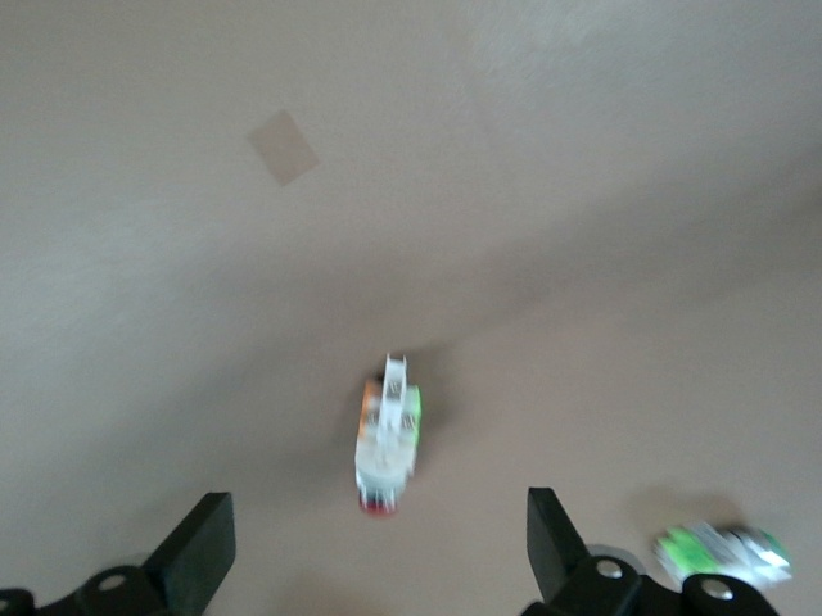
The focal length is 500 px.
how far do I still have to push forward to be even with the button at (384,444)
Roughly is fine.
9 cm
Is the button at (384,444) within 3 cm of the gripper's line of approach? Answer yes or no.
yes
